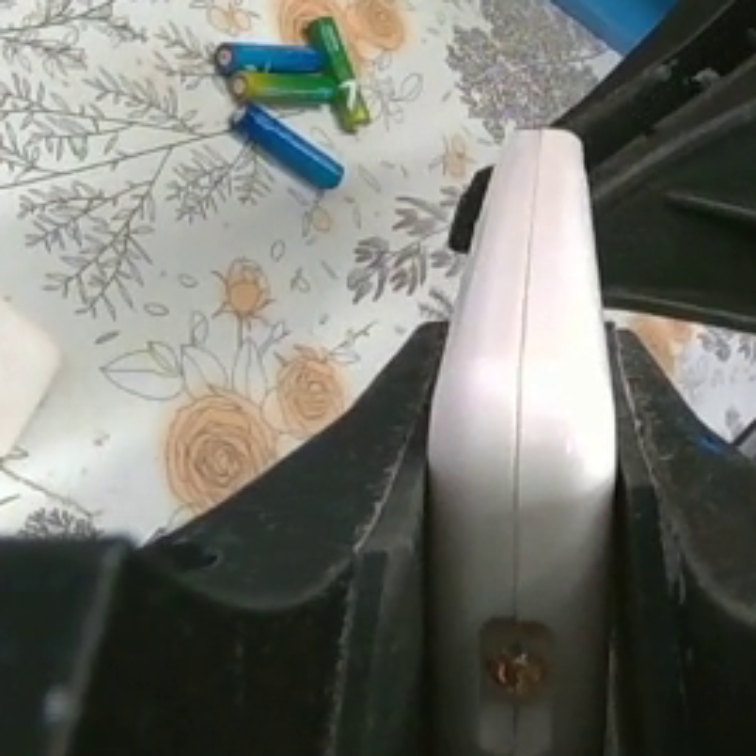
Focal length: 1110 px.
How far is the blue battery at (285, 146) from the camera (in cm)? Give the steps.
True size ≈ 4.2 cm
Edges: (238, 113), (337, 183)
Size in the image = √((337 − 238)² + (183 − 113)²) = 121 px
Distance = focal length × true size / size in the image = 1110 × 4.2 / 121 = 38.5 cm
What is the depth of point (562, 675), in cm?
9.3
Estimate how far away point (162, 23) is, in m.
0.36
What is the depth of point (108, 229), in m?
0.31
